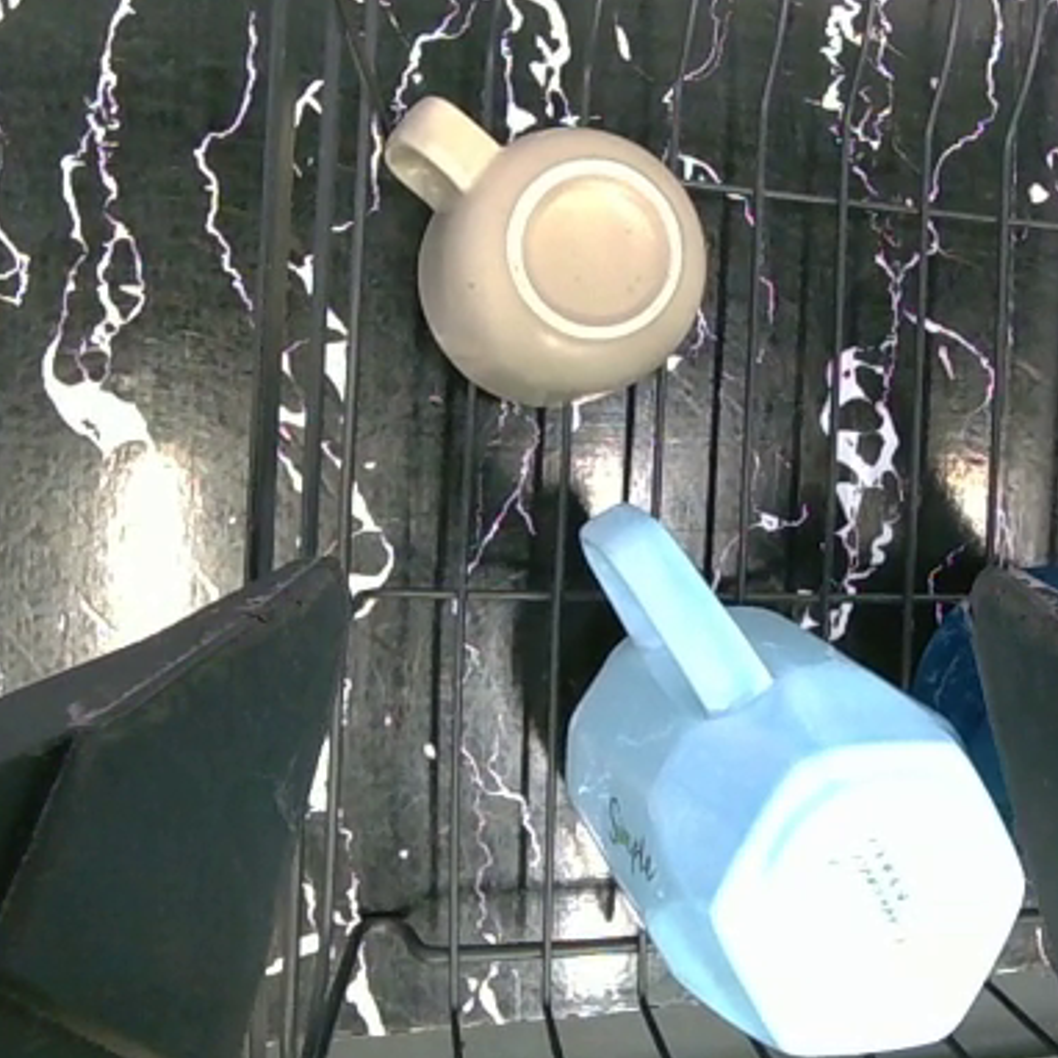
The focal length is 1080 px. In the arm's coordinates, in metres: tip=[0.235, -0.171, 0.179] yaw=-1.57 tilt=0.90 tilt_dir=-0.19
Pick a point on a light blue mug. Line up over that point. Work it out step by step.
Light blue mug: at (812, 854)
Spot straight below the gripper: (525, 528)
Offset right in the image ≈ 0.038 m
Offset up in the image ≈ -0.051 m
Image right, in the arm's axes = (cos(yaw), sin(yaw)) = (cos(-1.57), sin(-1.57)) = (0.001, -1.000)
Image up, in the arm's axes = (-sin(yaw), cos(yaw)) = (1.000, 0.001)
Move = offset right * image right + offset up * image up = 0.038 * (0.001, -1.000) + (-0.051) * (1.000, 0.001) = (-0.051, -0.038) m
New position = tip + move = (0.235, -0.171) + (-0.051, -0.038) = (0.184, -0.209) m
Length of the move = sqrt((-0.051)^2 + (-0.038)^2) = 0.064 m
Lined up already (within 0.02 m)? 0.064 >= 0.02, so no
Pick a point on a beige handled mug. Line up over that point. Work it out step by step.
Beige handled mug: at (566, 239)
Spot straight below the gripper: (525, 528)
Offset right in the image ≈ -0.001 m
Offset up in the image ≈ 0.068 m
Image right, in the arm's axes = (cos(yaw), sin(yaw)) = (cos(-1.57), sin(-1.57)) = (0.001, -1.000)
Image up, in the arm's axes = (-sin(yaw), cos(yaw)) = (1.000, 0.001)
Move = offset right * image right + offset up * image up = -0.001 * (0.001, -1.000) + 0.068 * (1.000, 0.001) = (0.068, 0.001) m
New position = tip + move = (0.235, -0.171) + (0.068, 0.001) = (0.303, -0.170) m
Length of the move = sqrt(0.068^2 + 0.001^2) = 0.068 m
Lined up already (within 0.02 m)? 0.068 >= 0.02, so no
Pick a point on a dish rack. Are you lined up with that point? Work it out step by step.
Dish rack: at (879, 9)
Spot straight below the gripper: (525, 528)
Offset right in the image ≈ 0.108 m
Offset up in the image ≈ 0.164 m
Image right, in the arm's axes = (cos(yaw), sin(yaw)) = (cos(-1.57), sin(-1.57)) = (0.001, -1.000)
Image up, in the arm's axes = (-sin(yaw), cos(yaw)) = (1.000, 0.001)
Move = offset right * image right + offset up * image up = 0.108 * (0.001, -1.000) + 0.164 * (1.000, 0.001) = (0.164, -0.108) m
New position = tip + move = (0.235, -0.171) + (0.164, -0.108) = (0.399, -0.279) m
Length of the move = sqrt(0.164^2 + (-0.108)^2) = 0.196 m
Lined up (within 0.02 m)? 0.196 >= 0.02, so no
